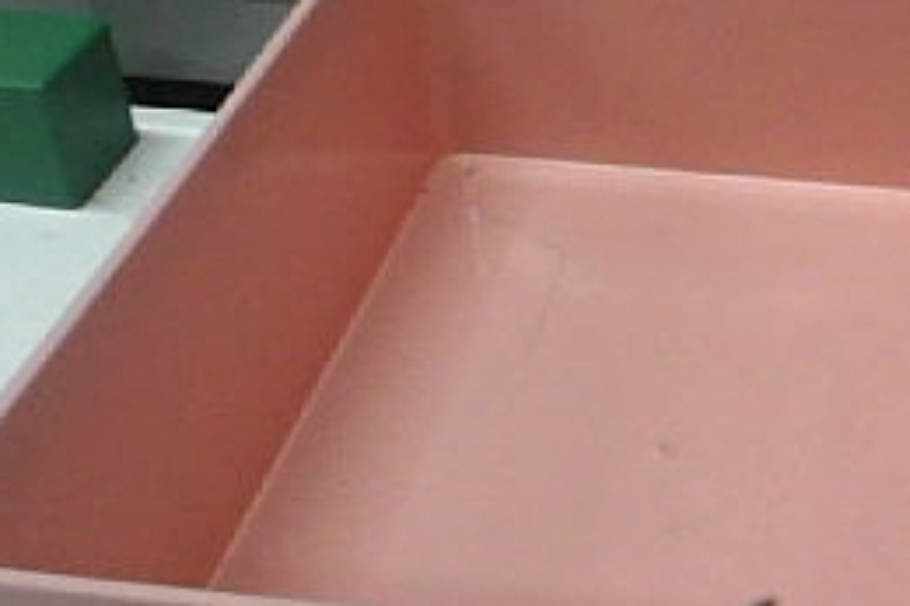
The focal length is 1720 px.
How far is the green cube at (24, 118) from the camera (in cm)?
60.1
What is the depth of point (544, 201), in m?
0.595
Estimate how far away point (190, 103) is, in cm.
65.3
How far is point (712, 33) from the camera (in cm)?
57.3
